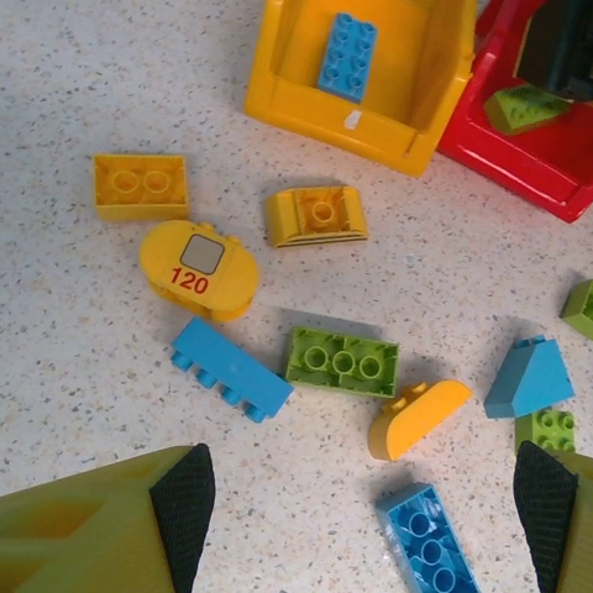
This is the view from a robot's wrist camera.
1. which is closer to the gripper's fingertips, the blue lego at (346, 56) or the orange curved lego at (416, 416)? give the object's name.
The orange curved lego.
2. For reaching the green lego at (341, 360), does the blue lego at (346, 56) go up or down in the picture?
Down.
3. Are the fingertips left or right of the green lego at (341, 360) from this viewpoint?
Right.
